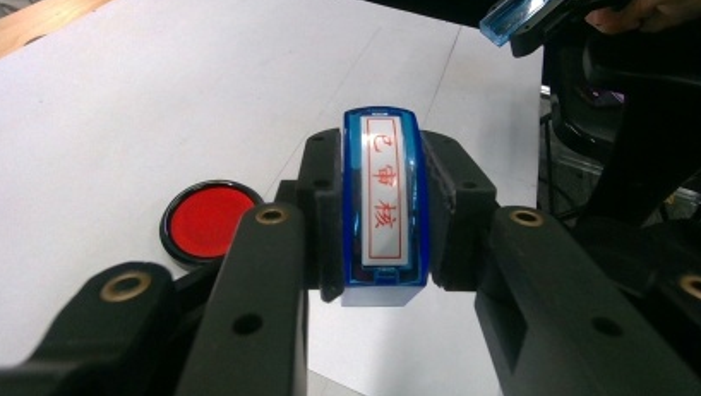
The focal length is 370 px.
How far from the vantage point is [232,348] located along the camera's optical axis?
50 millimetres

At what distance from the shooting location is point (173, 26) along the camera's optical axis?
41.3cm

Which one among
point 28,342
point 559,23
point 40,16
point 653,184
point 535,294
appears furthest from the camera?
point 40,16

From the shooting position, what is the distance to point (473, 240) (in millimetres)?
88

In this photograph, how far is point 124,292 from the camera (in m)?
0.061

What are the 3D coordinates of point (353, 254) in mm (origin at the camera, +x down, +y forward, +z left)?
(15, 99, -1)

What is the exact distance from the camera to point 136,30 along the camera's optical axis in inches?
15.79

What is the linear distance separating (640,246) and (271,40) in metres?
0.401

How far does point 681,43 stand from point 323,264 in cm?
32.3

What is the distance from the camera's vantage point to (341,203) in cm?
9.0

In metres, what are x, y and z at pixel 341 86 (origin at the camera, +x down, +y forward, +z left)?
(-0.112, 0.373, 0.009)

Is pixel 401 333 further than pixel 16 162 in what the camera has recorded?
No

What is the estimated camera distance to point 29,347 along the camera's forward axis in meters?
0.200

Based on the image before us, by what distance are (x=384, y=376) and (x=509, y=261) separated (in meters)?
0.163

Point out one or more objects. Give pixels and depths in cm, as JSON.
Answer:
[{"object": "cap", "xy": [518, 12], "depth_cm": 25.9}, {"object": "table", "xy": [161, 95], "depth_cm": 33.8}, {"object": "stamp", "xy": [383, 204], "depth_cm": 10.0}]

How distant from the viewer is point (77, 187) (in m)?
0.267

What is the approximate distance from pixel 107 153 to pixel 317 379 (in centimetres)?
23.4

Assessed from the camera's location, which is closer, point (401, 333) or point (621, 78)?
point (401, 333)
